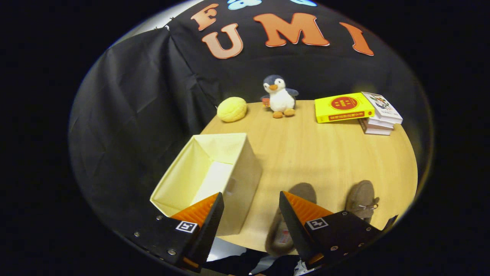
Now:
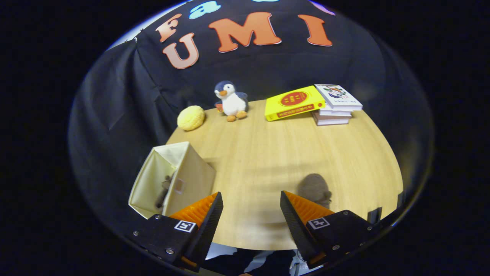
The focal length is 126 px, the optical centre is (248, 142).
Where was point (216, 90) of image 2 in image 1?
[265, 83]
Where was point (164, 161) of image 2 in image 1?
[203, 152]
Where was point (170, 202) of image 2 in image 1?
hidden
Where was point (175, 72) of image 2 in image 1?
[215, 61]
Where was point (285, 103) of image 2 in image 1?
[336, 106]
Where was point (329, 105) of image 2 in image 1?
[377, 114]
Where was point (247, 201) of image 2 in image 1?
hidden
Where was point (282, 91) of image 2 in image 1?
[329, 94]
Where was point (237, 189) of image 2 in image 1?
hidden
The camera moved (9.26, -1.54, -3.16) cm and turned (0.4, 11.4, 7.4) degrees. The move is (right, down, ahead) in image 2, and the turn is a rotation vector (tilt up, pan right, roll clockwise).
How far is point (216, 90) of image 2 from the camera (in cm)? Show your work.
In image 1: (265, 83)
Lens distortion: too large to triangulate
Depth ≈ 53.7 cm
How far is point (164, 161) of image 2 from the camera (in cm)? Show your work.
In image 1: (203, 152)
Lens distortion: too large to triangulate
Depth ≈ 39.3 cm
